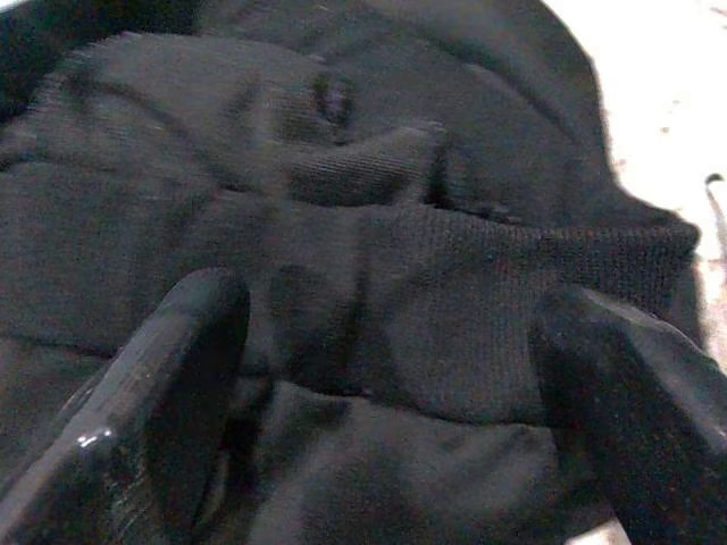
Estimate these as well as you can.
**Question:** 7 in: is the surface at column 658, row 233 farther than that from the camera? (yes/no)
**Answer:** no

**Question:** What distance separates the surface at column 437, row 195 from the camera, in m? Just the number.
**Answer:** 0.126

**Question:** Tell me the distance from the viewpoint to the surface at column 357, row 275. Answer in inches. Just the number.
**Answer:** 4.4

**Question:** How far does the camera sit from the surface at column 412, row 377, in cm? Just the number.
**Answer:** 10.7

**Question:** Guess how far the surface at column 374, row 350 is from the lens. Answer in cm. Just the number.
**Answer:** 10.9

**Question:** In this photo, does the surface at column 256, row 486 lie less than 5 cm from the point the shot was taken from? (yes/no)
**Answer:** no

